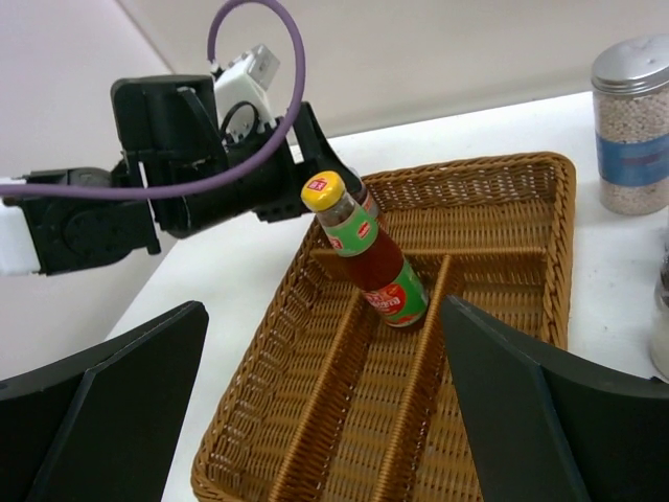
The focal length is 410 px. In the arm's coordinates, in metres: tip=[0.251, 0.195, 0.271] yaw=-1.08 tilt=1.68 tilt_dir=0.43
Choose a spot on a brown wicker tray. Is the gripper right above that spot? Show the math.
Brown wicker tray: pixel (338, 410)
Going straight down, the gripper lands at: (489, 499)
Offset right in the image ~ -0.112 m
Offset up in the image ~ 0.086 m
Image right, in the arm's axes = (cos(yaw), sin(yaw)) = (cos(-1.08), sin(-1.08)) = (0.471, -0.882)
Image up, in the arm's axes = (-sin(yaw), cos(yaw)) = (0.882, 0.471)
Move = offset right * image right + offset up * image up = -0.112 * (0.471, -0.882) + 0.086 * (0.882, 0.471) = (0.023, 0.139) m
New position = tip + move = (0.251, 0.195) + (0.023, 0.139) = (0.274, 0.334) m
Distance to move = sqrt(0.023**2 + 0.139**2) = 0.141 m
Lined up (within 0.02 m)? 0.141 >= 0.02, so no
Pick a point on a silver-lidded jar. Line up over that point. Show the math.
Silver-lidded jar: pixel (630, 72)
Going straight down, the gripper lands at: (489, 499)
Offset right in the image ~ 0.204 m
Offset up in the image ~ 0.215 m
Image right, in the arm's axes = (cos(yaw), sin(yaw)) = (cos(-1.08), sin(-1.08)) = (0.471, -0.882)
Image up, in the arm's axes = (-sin(yaw), cos(yaw)) = (0.882, 0.471)
Move = offset right * image right + offset up * image up = 0.204 * (0.471, -0.882) + 0.215 * (0.882, 0.471) = (0.286, -0.079) m
New position = tip + move = (0.251, 0.195) + (0.286, -0.079) = (0.537, 0.116) m
Distance to move = sqrt(0.286**2 + (-0.079)**2) = 0.297 m
Lined up before moving (within 0.02 m)? 0.297 >= 0.02, so no
